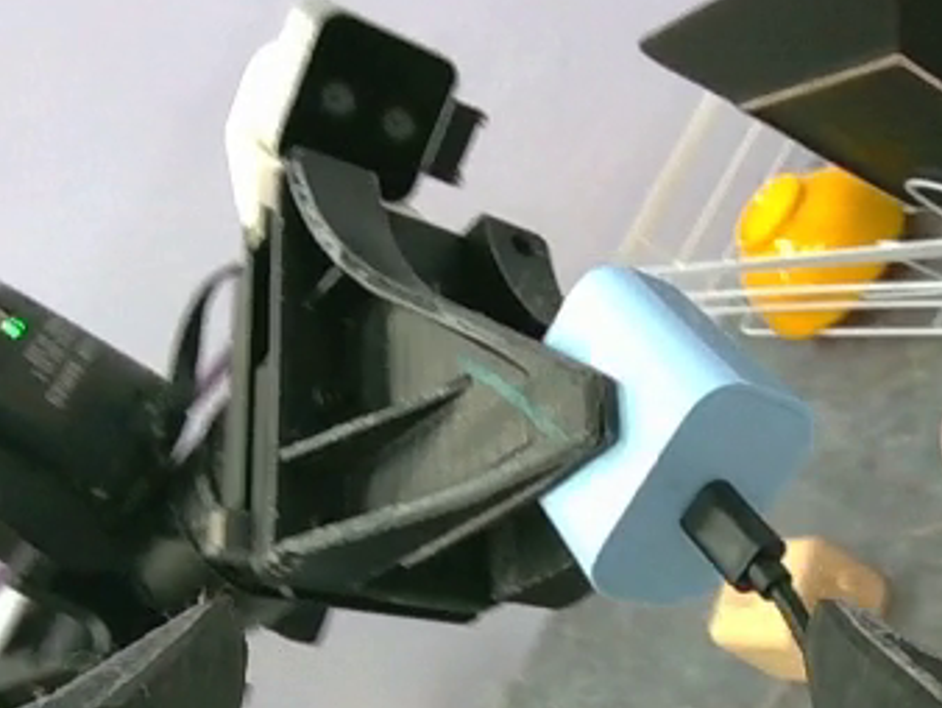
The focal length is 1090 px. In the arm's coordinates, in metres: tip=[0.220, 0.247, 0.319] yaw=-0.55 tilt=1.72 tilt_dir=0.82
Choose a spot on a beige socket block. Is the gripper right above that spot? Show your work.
Beige socket block: at (748, 625)
Going straight down, the gripper lands: right of the image
Gap right in the image ≈ -0.138 m
Gap up in the image ≈ 0.273 m
Image right, in the arm's axes = (cos(yaw), sin(yaw)) = (cos(-0.55), sin(-0.55)) = (0.853, -0.523)
Image up, in the arm's axes = (-sin(yaw), cos(yaw)) = (0.523, 0.853)
Move = gap right * image right + gap up * image up = -0.138 * (0.853, -0.523) + 0.273 * (0.523, 0.853) = (0.025, 0.305) m
New position = tip + move = (0.220, 0.247) + (0.025, 0.305) = (0.245, 0.552) m
Distance to move = sqrt(0.025^2 + 0.305^2) = 0.306 m
Lined up (within 0.02 m)? 0.306 >= 0.02, so no
